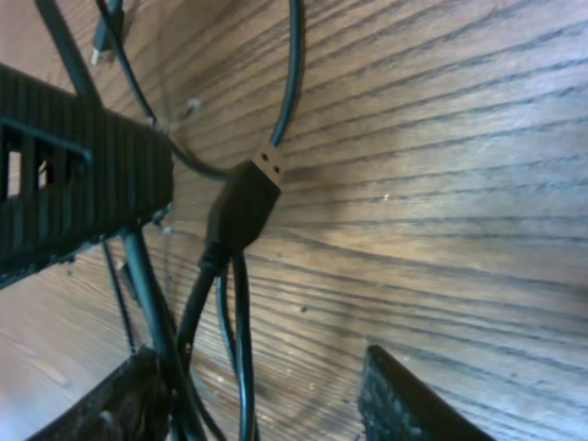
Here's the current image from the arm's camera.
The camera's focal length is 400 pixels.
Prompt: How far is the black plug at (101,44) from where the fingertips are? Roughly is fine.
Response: 23 centimeters.

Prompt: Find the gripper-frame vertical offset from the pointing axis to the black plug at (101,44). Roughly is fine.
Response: Up: 7 centimeters.

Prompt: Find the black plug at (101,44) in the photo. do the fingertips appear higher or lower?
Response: Lower.

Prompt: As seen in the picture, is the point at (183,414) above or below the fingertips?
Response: Below.

